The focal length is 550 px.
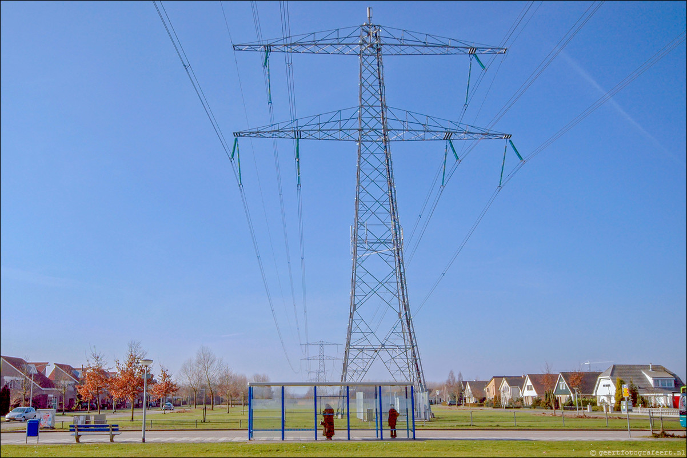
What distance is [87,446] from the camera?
24.6 metres

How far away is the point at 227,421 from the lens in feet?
156

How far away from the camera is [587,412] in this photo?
7150cm

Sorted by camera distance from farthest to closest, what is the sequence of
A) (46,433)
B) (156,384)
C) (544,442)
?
1. (156,384)
2. (46,433)
3. (544,442)

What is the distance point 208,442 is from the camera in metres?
25.9

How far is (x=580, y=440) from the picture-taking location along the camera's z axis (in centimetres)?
2680

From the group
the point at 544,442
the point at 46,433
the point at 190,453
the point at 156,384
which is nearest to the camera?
the point at 190,453

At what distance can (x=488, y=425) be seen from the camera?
4100cm

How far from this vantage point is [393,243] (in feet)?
120

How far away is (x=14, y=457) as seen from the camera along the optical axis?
1983 centimetres

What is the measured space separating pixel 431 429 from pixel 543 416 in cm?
2884

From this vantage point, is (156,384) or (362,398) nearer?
(362,398)

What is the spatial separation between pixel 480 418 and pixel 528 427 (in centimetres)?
1533

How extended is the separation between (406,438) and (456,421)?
2192 centimetres

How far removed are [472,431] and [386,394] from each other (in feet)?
28.9

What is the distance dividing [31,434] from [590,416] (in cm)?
5489

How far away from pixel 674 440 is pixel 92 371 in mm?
52649

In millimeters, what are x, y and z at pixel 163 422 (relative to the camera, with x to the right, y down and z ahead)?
(-15160, 16365, 46188)

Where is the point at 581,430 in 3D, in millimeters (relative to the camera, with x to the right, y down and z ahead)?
(15023, 12751, 34562)

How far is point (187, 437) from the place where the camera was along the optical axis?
29688 millimetres

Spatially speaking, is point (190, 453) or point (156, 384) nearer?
point (190, 453)

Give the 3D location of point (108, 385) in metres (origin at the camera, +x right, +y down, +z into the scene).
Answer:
(-24.57, 16.43, 57.34)

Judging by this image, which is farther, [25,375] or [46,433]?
[25,375]
